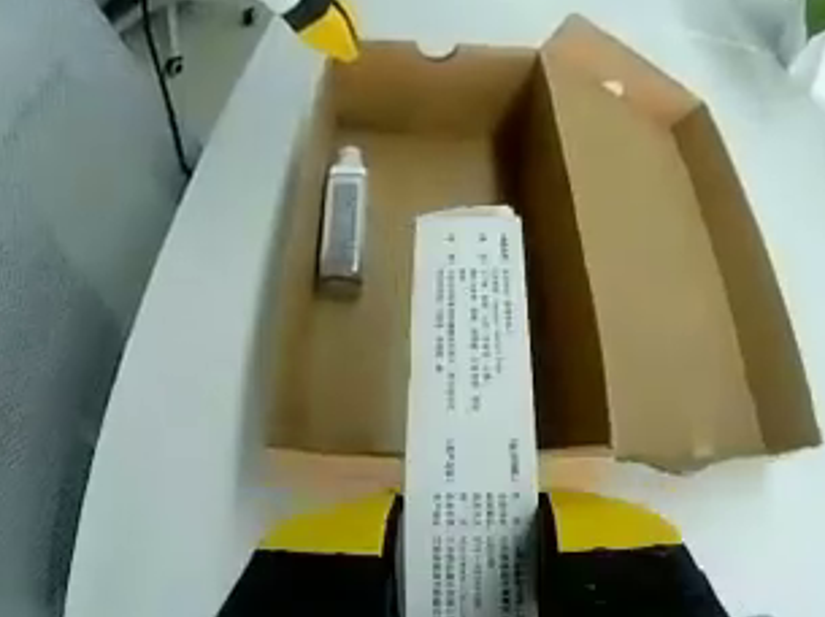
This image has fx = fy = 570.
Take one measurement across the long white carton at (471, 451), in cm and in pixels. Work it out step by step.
True size ≈ 2.7 cm
Opposite edges: (407, 451), (534, 451)
Apparent size = 534 - 407 = 127 px
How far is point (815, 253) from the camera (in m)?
0.44
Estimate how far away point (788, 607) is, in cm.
26.3
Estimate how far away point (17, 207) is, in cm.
24.1
